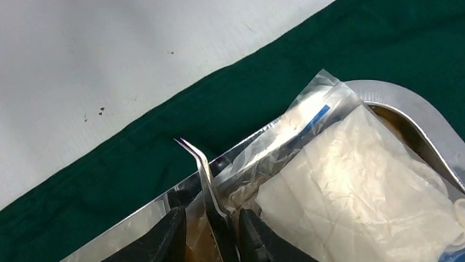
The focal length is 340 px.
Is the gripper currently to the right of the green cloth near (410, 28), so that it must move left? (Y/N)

N.

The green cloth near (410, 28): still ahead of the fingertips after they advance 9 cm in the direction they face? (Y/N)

N.

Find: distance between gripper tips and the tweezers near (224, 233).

My estimate: 0.5 in.

